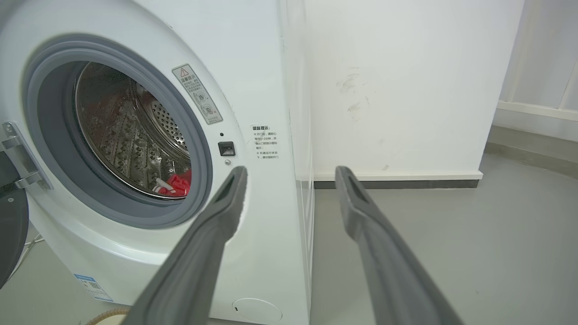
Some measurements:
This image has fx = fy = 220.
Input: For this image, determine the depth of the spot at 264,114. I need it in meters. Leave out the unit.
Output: 0.280
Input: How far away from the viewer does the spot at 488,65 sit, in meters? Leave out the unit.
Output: 0.725
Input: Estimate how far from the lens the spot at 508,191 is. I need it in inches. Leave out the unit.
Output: 35.1
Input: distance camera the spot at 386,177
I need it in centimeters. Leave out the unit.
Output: 96.0
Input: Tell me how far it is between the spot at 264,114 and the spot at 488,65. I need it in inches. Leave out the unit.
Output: 34.6
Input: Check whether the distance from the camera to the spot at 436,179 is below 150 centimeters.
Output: Yes.
